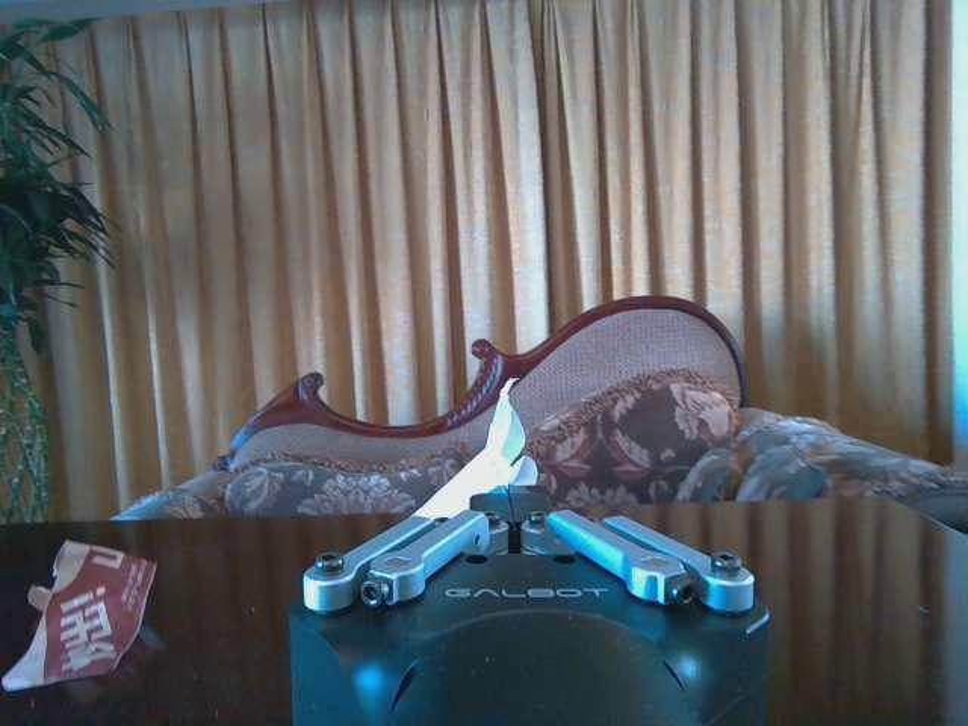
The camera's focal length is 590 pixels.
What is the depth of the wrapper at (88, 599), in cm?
43.4
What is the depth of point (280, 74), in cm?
238.6
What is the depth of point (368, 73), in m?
2.363
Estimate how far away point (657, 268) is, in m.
2.391
